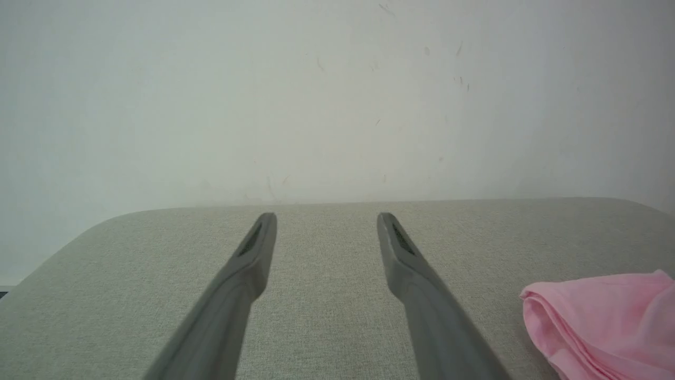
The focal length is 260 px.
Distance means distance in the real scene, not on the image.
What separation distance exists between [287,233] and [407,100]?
0.362 meters

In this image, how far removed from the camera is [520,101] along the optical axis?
0.530m

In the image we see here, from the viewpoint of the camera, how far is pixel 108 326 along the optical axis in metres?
0.233

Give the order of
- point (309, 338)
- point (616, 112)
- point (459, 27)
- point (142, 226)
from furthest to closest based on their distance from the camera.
point (616, 112)
point (459, 27)
point (142, 226)
point (309, 338)

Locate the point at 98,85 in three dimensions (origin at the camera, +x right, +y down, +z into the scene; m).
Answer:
(-0.454, -0.224, 0.469)

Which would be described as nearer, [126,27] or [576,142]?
[126,27]

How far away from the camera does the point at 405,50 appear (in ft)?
1.559

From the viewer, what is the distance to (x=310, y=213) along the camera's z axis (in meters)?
0.434

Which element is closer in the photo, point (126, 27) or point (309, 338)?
point (309, 338)

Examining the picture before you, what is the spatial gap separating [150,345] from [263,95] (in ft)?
1.437

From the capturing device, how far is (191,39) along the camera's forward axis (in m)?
0.446

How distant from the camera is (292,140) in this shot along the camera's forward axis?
1.793ft

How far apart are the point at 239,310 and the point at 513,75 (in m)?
0.646

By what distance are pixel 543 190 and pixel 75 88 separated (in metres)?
1.060

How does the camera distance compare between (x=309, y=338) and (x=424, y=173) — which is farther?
(x=424, y=173)

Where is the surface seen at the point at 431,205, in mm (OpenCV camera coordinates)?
(170, 4, 464)

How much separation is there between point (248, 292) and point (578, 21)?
727mm

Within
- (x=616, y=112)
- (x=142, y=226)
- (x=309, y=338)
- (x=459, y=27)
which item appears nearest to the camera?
(x=309, y=338)

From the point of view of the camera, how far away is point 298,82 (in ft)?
1.613

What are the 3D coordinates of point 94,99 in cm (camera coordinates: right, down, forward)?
(-47.3, -20.2, 48.0)

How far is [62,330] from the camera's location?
23.1 centimetres

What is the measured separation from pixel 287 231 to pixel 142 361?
0.210 m

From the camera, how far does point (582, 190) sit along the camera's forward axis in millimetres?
643
